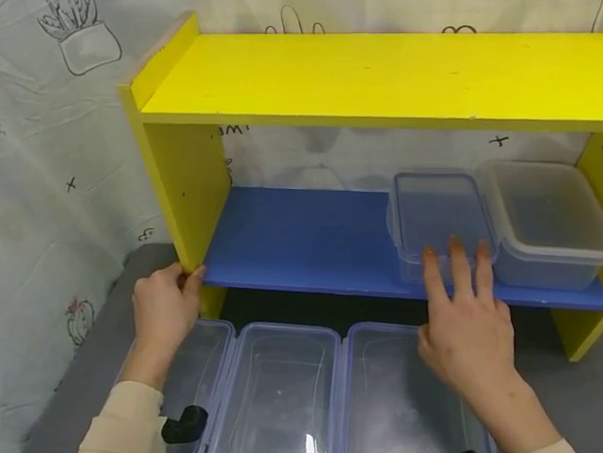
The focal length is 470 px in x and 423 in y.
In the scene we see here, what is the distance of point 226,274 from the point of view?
0.601 meters

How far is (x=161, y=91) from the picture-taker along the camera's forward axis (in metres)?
0.425

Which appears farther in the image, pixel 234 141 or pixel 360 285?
pixel 234 141

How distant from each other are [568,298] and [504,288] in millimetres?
76

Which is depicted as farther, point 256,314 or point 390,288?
point 256,314

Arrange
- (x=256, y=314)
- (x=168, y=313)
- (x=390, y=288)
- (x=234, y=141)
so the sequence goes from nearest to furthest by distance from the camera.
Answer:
(x=168, y=313), (x=390, y=288), (x=234, y=141), (x=256, y=314)

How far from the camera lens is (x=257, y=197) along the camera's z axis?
2.348 ft

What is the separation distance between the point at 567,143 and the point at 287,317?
60.0cm

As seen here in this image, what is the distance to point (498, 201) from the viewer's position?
0.567m

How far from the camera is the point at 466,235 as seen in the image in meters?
0.532

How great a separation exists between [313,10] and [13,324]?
1.704 feet

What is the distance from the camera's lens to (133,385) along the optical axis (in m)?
0.468

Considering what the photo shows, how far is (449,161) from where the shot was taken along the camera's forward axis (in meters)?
0.644

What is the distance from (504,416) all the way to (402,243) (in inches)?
8.24

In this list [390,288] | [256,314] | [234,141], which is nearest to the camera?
[390,288]

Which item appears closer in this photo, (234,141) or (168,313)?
(168,313)

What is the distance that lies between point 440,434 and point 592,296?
24.5cm

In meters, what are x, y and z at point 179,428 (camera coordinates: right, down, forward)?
(-0.124, 0.226, 0.488)

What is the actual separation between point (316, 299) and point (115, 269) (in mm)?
391

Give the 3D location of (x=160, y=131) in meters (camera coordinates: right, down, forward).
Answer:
(-0.138, -0.103, 0.448)

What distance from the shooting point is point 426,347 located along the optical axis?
1.559ft

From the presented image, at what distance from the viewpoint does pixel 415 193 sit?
1.947ft

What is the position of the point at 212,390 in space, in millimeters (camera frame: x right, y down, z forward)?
(-104, 212, 561)
